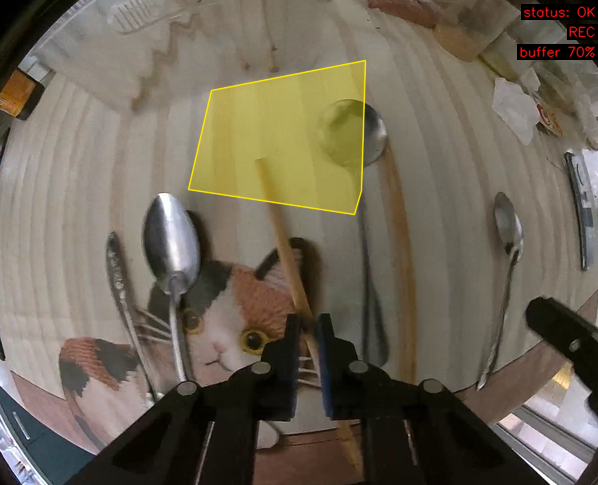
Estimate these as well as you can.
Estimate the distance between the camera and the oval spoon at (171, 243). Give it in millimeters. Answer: 150 mm
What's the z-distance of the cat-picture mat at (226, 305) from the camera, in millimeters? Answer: 152 mm
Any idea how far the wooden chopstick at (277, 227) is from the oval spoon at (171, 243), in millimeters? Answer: 74 mm
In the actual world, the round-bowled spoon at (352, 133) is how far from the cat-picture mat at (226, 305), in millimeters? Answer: 149 mm
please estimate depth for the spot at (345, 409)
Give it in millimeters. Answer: 62 mm
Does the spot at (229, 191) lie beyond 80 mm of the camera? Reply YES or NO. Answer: YES
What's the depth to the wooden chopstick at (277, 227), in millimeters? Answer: 155 mm
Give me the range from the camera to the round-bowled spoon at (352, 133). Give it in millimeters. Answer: 161 mm
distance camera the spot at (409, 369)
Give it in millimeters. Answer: 151 mm
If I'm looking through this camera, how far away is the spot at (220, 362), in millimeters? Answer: 149 mm
